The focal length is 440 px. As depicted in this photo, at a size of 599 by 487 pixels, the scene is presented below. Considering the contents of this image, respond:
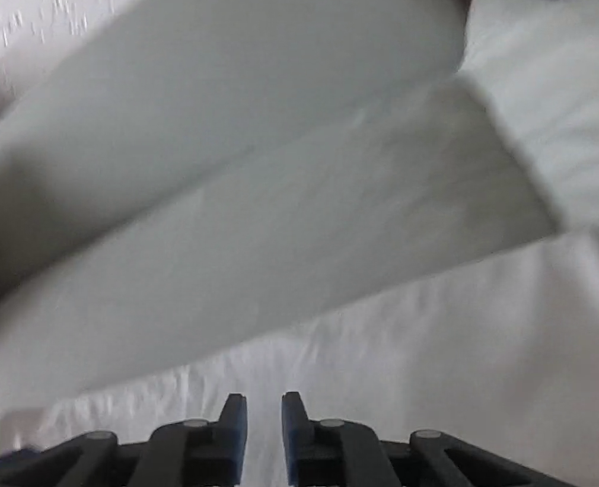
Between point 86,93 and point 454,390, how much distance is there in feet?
1.84

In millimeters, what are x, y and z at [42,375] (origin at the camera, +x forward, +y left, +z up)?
(358, 245, -121)

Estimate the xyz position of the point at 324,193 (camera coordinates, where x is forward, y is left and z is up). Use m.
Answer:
(0.347, -0.020, 0.039)

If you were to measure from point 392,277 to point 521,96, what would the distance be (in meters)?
0.19

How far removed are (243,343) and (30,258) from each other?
549 millimetres

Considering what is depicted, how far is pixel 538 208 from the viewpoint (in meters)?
0.24

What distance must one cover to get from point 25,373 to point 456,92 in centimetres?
51.0

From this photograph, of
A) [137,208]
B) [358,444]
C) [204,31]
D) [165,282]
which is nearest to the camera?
[358,444]

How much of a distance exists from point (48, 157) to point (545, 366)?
2.100 feet

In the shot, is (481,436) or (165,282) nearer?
(481,436)

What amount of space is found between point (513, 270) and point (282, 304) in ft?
0.46

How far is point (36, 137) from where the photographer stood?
22.02 inches

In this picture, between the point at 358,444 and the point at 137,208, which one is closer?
the point at 358,444

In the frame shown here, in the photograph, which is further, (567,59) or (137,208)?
(137,208)

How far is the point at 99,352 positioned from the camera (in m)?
0.34

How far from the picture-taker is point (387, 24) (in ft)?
1.38

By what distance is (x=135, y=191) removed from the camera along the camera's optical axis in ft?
1.79

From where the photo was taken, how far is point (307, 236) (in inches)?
12.35

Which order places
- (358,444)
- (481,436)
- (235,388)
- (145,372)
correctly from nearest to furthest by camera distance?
(358,444) → (481,436) → (235,388) → (145,372)

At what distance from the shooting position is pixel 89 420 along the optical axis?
27.0 cm

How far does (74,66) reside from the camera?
0.51m

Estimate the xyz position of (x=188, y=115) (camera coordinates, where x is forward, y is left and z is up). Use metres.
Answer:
(0.499, 0.128, 0.153)

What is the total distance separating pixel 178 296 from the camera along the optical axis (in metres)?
0.34
